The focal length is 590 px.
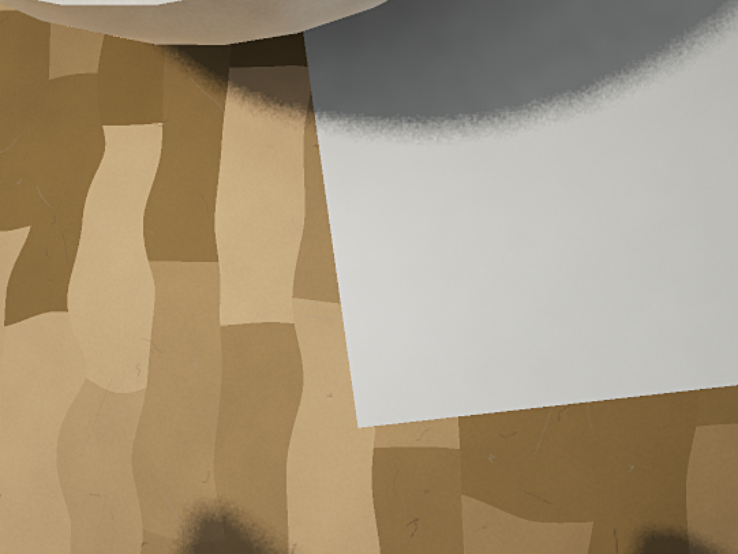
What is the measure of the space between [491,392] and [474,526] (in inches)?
1.22

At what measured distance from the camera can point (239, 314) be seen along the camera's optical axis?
15.2 centimetres

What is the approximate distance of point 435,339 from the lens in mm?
144

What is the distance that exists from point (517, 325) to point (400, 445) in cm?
4.0

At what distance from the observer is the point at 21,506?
0.500 ft

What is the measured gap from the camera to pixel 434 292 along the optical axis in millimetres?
146

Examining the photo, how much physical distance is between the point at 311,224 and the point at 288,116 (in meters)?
0.031

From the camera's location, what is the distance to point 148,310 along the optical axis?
0.155 m

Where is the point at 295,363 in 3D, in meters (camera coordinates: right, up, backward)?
(-0.019, -0.022, -0.148)

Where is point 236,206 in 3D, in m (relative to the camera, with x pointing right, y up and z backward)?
(-0.036, 0.019, -0.156)

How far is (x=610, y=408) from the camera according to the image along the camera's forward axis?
138 mm

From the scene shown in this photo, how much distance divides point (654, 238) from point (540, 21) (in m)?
0.060

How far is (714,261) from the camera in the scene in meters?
0.139

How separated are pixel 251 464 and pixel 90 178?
9.3 centimetres

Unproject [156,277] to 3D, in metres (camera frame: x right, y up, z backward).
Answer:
(-0.058, 0.000, -0.156)

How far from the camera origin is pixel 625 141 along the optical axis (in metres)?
0.145

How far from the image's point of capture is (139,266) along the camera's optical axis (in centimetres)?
15.7
